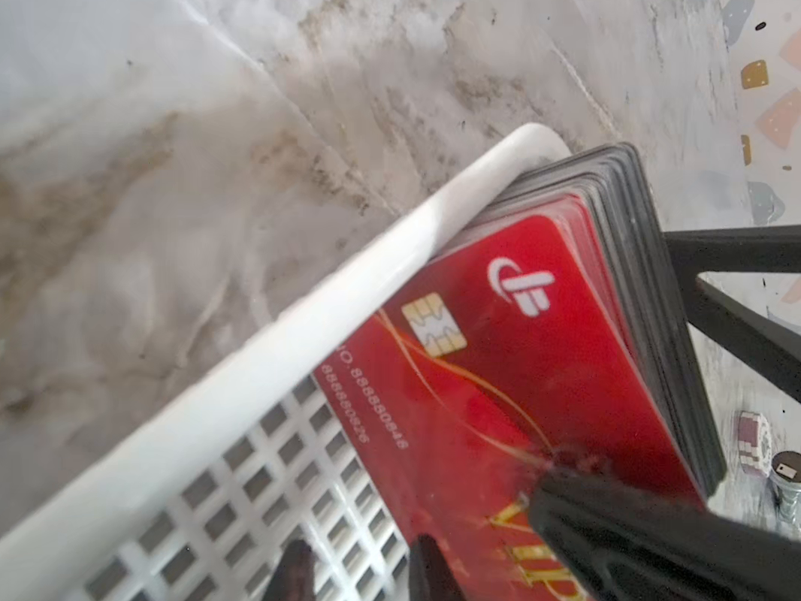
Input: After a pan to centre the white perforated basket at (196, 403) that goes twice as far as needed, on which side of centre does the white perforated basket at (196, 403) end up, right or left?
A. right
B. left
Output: A. right
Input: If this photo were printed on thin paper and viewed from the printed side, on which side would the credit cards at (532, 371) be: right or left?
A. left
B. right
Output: B. right
